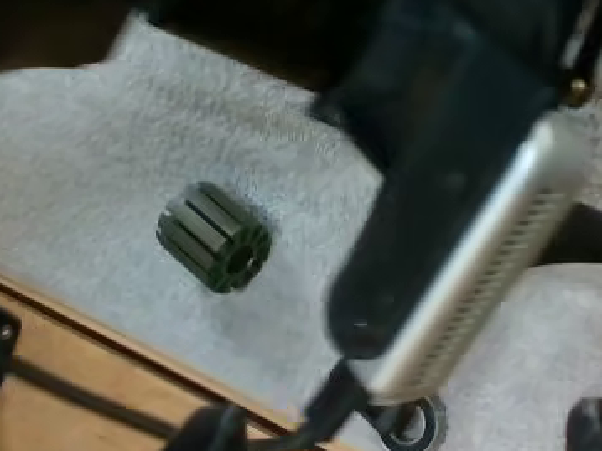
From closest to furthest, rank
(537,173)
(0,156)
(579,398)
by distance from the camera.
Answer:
(537,173) < (579,398) < (0,156)

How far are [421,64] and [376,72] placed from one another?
1.4 cm

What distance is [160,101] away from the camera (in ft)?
1.827

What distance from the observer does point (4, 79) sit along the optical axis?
0.627 meters

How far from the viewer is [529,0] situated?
0.261 metres

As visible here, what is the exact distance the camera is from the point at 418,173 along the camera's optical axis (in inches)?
9.52

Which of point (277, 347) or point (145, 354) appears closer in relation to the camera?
point (277, 347)

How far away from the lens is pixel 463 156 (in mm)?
233

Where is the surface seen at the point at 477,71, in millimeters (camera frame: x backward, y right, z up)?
(-235, 41, 36)

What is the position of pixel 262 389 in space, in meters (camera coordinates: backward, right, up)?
(-0.495, -0.018, -0.079)

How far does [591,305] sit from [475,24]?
0.205 m

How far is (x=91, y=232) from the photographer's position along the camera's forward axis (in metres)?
0.571

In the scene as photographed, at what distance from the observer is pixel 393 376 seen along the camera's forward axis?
24.6cm

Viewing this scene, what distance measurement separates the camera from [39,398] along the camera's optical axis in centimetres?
57.6

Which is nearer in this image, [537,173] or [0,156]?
[537,173]

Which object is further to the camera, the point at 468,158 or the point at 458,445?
the point at 458,445

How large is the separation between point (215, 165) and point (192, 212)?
1.95 inches

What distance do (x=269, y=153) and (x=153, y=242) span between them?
0.083 m

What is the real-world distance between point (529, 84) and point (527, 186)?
0.075 feet

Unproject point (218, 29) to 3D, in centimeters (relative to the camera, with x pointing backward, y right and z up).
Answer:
(-25.1, -2.0, 4.8)

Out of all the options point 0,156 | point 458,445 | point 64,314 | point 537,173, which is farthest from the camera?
point 0,156

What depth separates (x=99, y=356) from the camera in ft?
1.823

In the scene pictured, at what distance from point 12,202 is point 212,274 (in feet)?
0.598
